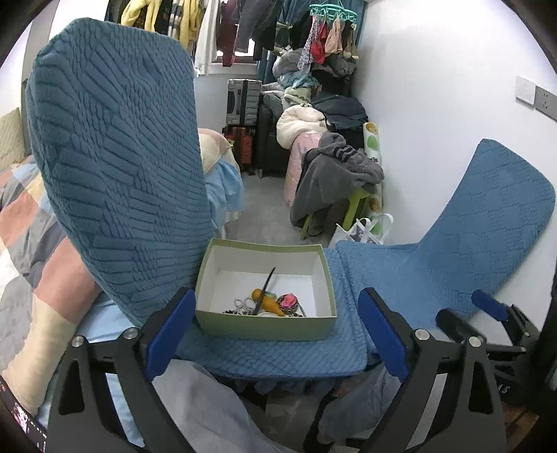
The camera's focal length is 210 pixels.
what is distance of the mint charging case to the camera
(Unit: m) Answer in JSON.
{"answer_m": null}

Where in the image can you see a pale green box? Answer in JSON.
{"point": [265, 328]}

